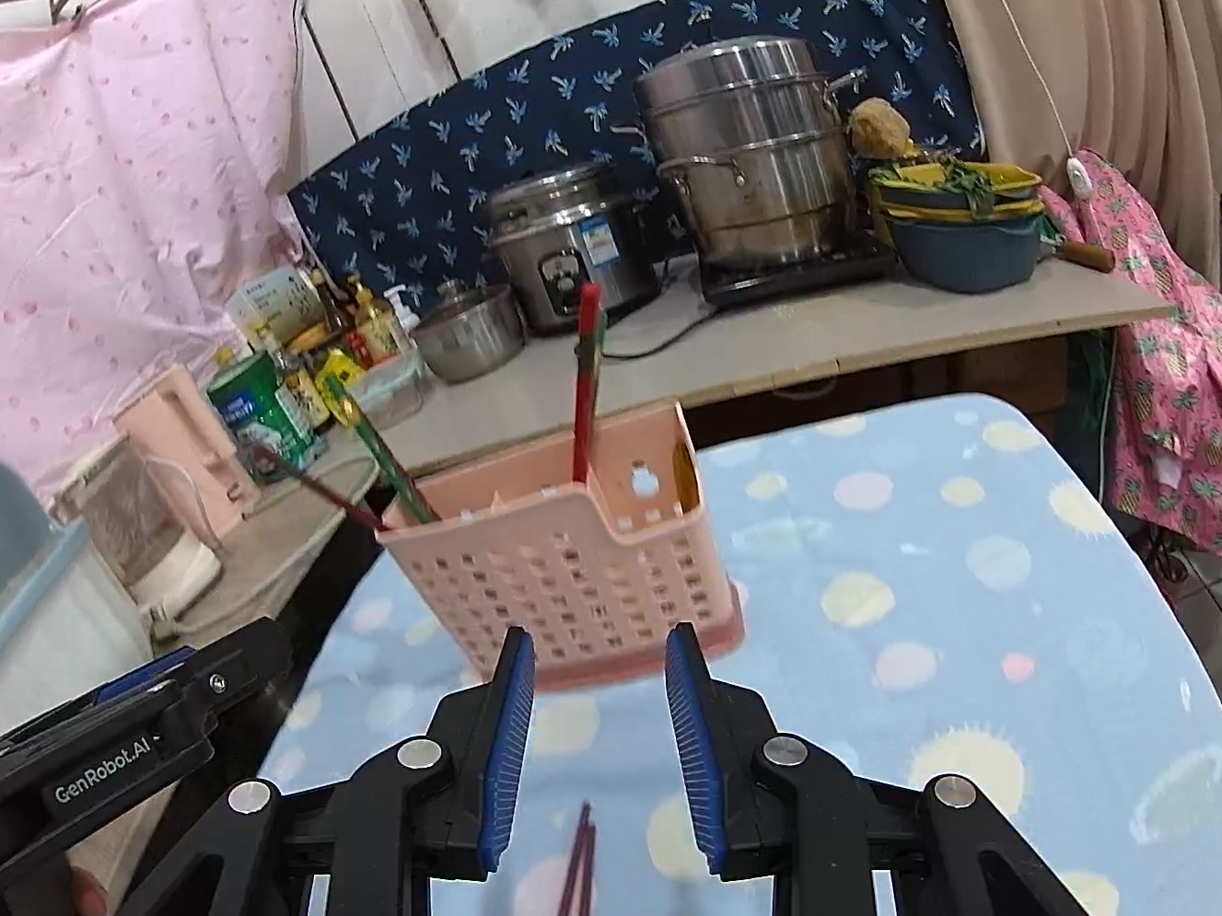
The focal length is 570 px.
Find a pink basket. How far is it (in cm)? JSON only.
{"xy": [602, 565], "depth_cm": 30.7}
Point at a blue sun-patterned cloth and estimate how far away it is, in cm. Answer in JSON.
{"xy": [392, 212], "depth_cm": 106.6}
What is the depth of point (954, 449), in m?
0.405
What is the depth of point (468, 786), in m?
0.074
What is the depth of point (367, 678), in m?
0.443
